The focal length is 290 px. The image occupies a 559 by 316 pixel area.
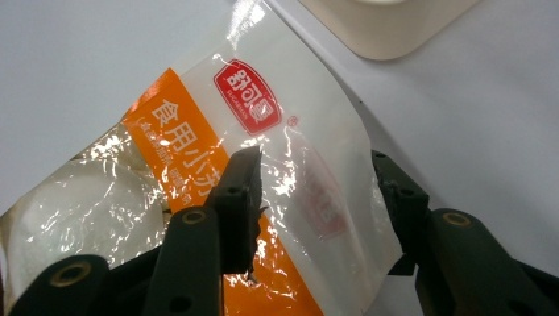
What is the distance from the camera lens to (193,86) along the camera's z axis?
0.544 feet

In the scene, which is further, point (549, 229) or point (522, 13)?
point (522, 13)

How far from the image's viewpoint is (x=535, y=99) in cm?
12.5

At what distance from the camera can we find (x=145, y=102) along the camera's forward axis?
0.16 m

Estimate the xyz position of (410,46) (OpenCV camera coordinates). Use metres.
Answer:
(0.062, -0.052, 0.134)

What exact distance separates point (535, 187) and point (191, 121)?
0.537 ft

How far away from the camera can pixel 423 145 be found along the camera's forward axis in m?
0.13

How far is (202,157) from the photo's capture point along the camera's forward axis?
0.513 feet

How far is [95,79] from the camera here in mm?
199

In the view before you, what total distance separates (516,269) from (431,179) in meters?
0.08

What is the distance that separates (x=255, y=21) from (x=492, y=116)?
0.442 ft

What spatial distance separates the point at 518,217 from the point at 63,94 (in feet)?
0.90

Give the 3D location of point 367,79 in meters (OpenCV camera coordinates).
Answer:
(0.046, -0.040, 0.148)

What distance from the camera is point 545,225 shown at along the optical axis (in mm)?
112

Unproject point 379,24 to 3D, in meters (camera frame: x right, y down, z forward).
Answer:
(0.040, -0.054, 0.115)

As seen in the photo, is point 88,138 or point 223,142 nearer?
point 223,142

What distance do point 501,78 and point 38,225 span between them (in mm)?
219

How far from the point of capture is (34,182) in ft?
0.61

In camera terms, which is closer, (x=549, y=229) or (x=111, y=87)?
(x=549, y=229)

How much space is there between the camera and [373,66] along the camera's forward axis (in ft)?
0.49

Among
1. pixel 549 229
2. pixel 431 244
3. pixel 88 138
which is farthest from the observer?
pixel 88 138

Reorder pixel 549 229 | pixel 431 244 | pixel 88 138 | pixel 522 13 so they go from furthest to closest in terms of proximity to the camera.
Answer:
pixel 88 138
pixel 522 13
pixel 549 229
pixel 431 244

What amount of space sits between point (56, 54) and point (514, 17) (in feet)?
0.97
